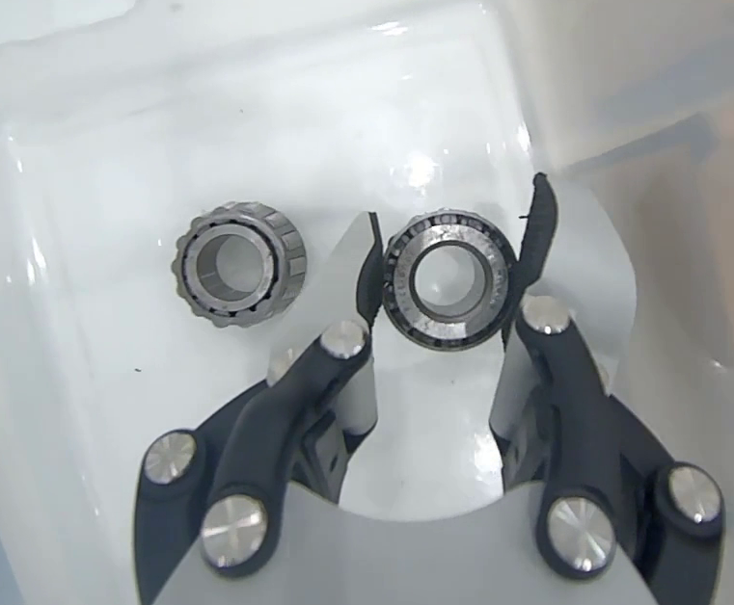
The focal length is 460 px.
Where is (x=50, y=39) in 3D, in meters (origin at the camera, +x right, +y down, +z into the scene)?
(-0.105, -0.085, 0.147)

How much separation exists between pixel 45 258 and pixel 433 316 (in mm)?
129

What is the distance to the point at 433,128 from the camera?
143 millimetres

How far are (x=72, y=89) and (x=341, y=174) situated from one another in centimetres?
9.2

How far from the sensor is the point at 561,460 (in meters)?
0.066

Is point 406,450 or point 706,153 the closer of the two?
point 706,153

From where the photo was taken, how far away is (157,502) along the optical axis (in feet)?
0.250

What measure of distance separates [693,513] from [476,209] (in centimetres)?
10.3

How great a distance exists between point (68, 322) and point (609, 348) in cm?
16.3

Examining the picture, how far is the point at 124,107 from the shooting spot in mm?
150

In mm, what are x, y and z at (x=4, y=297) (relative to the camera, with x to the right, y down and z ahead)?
(-119, -2, 164)

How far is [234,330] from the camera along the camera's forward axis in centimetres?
16.0

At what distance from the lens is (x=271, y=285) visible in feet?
0.456

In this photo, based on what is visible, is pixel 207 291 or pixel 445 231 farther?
pixel 207 291

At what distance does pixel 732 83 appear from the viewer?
59 millimetres

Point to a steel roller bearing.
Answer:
(448,278)

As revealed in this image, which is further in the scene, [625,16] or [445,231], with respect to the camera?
[445,231]

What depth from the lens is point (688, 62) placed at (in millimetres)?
66
